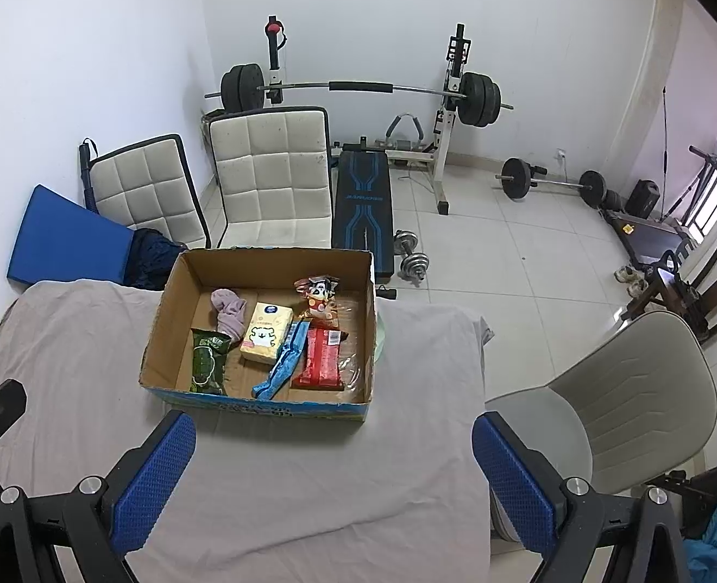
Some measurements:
From the lens, the yellow tissue pack located at (266, 333) is about 51.9 centimetres away.
The scene depth at the point at (388, 425) is 48.5 centimetres.
The barbell rack located at (362, 87) lies at roughly 157.3 centimetres from the camera.
Of the cartoon snack bag located at (318, 294) and the green pack located at (208, 360), the camera is farther from the cartoon snack bag.
The z-distance from the camera to the pink cloth located at (228, 310) is 53.4 centimetres.
In the depth comparison of the point at (561, 492) and the red pack located at (322, 365), the closer one is the point at (561, 492).
The blue pack located at (284, 364) appears at a camera distance of 50.5 centimetres.
The camera is separated from the open cardboard box located at (170, 302) by 49.6 centimetres.
